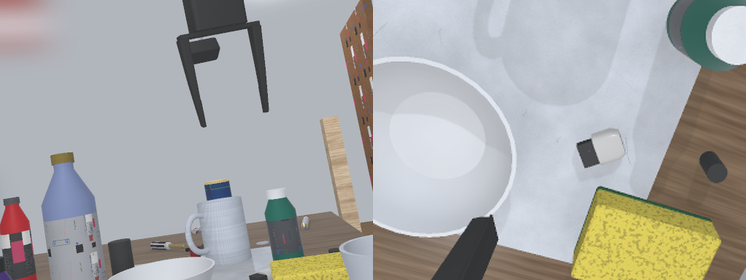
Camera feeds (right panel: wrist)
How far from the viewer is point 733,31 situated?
208 mm

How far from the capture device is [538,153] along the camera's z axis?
0.36 meters

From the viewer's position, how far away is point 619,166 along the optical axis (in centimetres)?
35.4

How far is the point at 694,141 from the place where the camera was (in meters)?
0.34

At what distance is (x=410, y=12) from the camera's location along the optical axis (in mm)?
334

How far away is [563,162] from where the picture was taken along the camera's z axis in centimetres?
35.8

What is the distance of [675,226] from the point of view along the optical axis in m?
0.33
